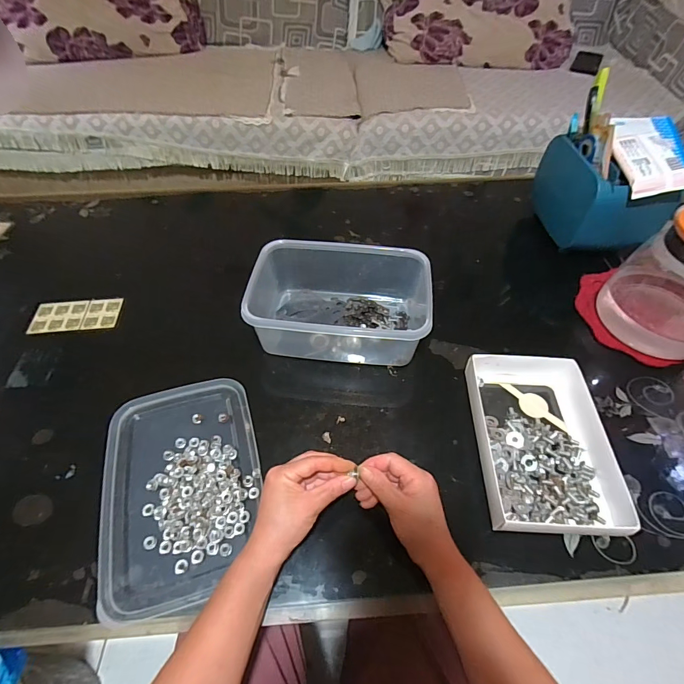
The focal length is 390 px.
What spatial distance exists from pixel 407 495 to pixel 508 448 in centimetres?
15.1

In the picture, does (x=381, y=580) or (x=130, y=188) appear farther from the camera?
(x=130, y=188)

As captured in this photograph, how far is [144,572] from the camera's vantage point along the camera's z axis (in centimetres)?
38.6

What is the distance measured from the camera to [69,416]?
1.618 feet

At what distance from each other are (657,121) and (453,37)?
93.5 cm

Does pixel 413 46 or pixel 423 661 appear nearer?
pixel 423 661

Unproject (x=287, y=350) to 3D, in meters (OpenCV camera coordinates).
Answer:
(-0.079, 0.013, 0.554)

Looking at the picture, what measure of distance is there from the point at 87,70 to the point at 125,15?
236 mm

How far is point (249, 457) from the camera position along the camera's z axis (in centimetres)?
45.4

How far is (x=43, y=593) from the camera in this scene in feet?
1.22

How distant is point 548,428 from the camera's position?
0.47 meters

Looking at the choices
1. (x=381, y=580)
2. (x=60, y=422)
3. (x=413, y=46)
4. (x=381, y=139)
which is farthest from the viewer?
(x=413, y=46)

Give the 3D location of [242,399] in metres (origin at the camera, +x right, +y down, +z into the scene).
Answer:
(-0.130, 0.076, 0.503)

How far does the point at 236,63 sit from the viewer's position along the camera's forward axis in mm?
1321

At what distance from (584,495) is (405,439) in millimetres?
201

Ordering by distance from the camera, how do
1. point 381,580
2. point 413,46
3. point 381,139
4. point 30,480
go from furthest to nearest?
point 413,46
point 381,139
point 30,480
point 381,580

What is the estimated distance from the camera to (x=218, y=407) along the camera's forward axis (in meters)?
0.49

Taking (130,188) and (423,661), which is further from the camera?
(130,188)

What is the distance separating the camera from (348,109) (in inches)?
45.84

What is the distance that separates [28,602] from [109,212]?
0.65 m

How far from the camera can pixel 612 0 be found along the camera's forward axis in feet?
4.48

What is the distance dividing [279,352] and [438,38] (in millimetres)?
1285

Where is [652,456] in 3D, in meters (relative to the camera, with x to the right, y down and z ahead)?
(0.378, 0.139, 0.470)
